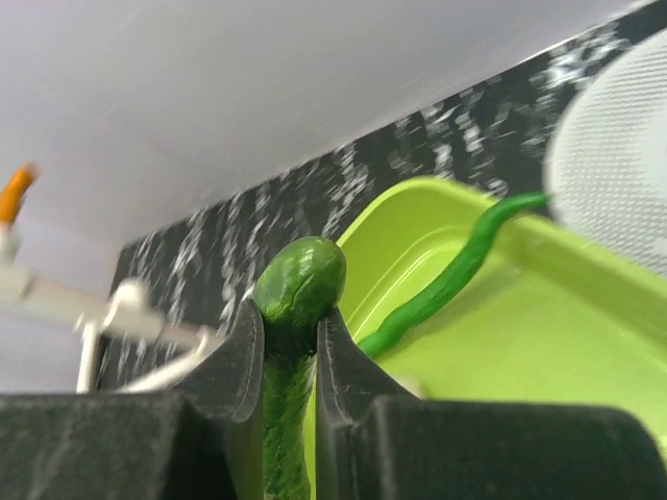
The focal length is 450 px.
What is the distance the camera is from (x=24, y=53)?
0.494 metres

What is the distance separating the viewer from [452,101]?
1.687ft

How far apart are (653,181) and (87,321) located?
19.56 inches

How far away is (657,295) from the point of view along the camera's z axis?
0.261 m

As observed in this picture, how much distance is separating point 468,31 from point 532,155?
0.141 m

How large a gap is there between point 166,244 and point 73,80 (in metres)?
0.345

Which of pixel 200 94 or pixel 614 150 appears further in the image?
pixel 200 94

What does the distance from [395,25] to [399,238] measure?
8.34 inches

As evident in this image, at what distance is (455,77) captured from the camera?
0.503 meters

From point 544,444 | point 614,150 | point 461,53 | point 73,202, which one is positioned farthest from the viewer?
point 73,202

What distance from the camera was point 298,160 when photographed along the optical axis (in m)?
0.645

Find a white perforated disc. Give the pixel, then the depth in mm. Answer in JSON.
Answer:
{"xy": [660, 199], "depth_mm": 290}

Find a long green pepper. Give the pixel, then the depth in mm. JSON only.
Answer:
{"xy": [446, 286], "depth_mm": 370}

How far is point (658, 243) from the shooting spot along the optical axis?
28.2 centimetres

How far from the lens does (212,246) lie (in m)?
0.712

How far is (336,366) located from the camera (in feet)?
0.302

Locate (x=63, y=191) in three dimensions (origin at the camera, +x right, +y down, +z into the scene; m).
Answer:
(-0.468, -0.102, 0.744)

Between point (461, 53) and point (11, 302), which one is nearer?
point (11, 302)

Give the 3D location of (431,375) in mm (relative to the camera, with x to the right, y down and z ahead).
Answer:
(86, 111, 403)
